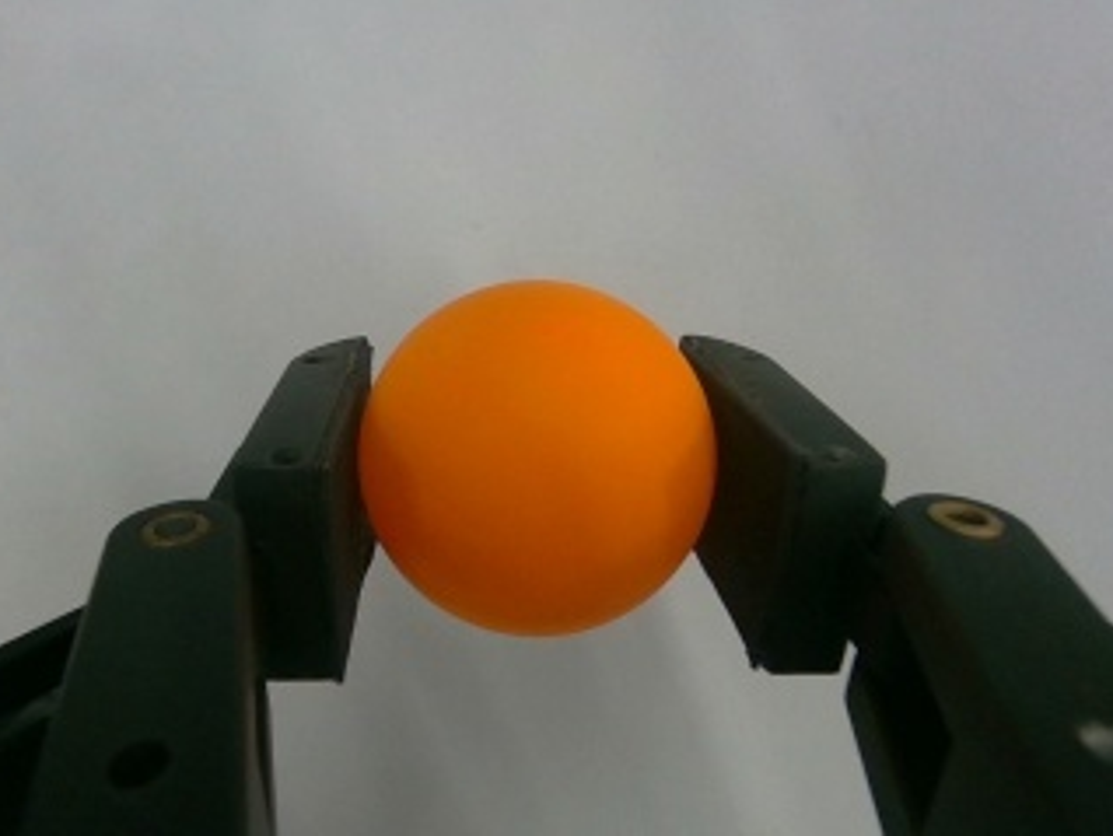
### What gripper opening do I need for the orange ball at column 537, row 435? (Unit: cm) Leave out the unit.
4.2

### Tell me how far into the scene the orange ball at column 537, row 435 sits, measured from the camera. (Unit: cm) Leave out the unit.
8.3

